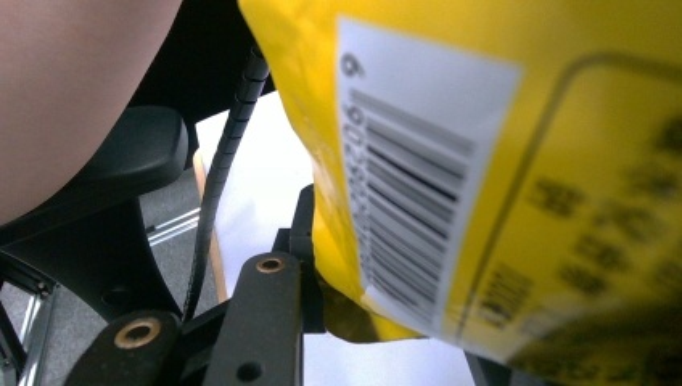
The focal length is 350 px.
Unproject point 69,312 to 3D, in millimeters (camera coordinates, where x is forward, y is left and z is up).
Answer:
(1112, 867, -386)

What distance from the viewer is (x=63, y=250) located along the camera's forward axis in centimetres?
25.0

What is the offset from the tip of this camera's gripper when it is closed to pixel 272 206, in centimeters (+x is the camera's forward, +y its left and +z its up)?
(14.7, 5.9, -0.4)

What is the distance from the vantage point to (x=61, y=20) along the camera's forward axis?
12.7 centimetres

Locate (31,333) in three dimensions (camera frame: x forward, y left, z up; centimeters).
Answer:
(107.4, 95.5, -43.7)

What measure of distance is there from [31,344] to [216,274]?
1.251m

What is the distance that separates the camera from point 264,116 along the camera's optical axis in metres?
0.340

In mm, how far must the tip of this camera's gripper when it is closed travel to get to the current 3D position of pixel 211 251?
169

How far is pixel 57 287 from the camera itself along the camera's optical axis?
3.940ft

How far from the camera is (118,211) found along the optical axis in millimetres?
256

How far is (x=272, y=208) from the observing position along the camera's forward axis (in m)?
0.259

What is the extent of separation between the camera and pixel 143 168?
0.696 feet

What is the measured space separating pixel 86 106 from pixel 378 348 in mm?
178

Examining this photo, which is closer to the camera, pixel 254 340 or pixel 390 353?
pixel 254 340

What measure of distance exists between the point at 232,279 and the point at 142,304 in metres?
0.159

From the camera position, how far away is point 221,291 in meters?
0.221

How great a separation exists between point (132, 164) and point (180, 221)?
1150 millimetres

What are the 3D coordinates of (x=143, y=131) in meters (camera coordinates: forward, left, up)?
(0.234, 0.132, 0.041)

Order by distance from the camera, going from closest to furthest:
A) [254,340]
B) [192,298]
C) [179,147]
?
[254,340] → [179,147] → [192,298]

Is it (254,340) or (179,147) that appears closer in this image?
(254,340)

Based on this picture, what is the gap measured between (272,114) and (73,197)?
18.0 centimetres

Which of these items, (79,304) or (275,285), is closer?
(275,285)

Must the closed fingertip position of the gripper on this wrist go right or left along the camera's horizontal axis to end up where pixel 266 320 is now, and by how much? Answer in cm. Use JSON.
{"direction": "left", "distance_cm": 2.3}

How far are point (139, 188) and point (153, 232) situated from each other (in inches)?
46.66

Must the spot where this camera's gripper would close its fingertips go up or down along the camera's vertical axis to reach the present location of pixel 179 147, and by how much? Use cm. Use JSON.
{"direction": "up", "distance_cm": 3.7}

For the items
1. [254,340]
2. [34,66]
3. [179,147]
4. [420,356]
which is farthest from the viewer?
[179,147]

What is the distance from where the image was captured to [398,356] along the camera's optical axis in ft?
0.566
